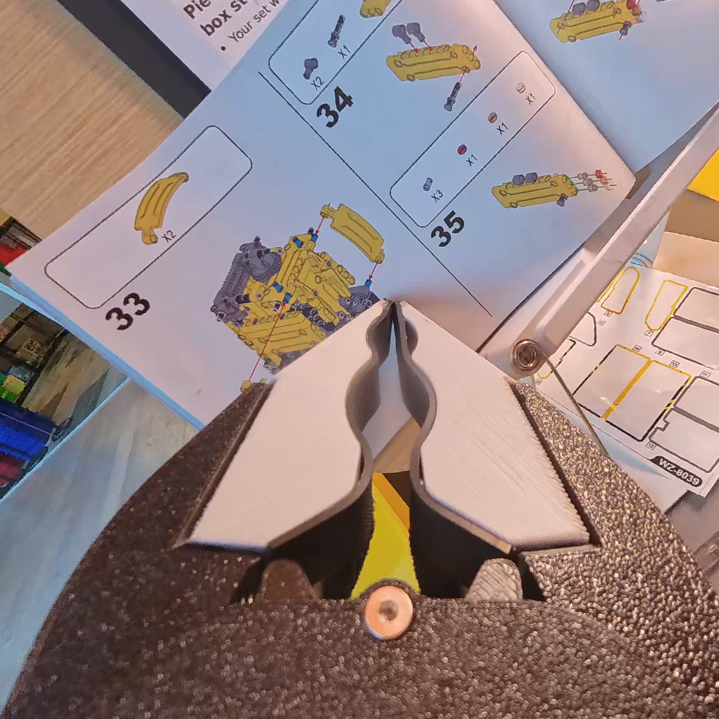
Camera distance of point (146, 341) (centimeters)? 13.7 cm
Let me know the depth of point (509, 98). I need it in centimeters. 13.6 cm
Compute the depth of point (95, 527) in camera coordinates. I need it in centimeters. 245.5 cm
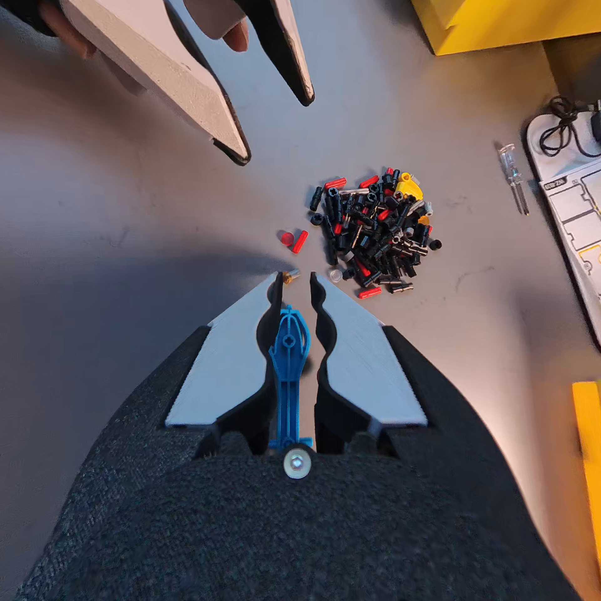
Camera distance of point (184, 218) (centimeters)? 15.3 cm
Let me know the depth of point (211, 124). I need it in centimeters. 9.8 cm
Compute the depth of point (128, 220) in camera coordinates. I need it in centimeters. 14.7 cm
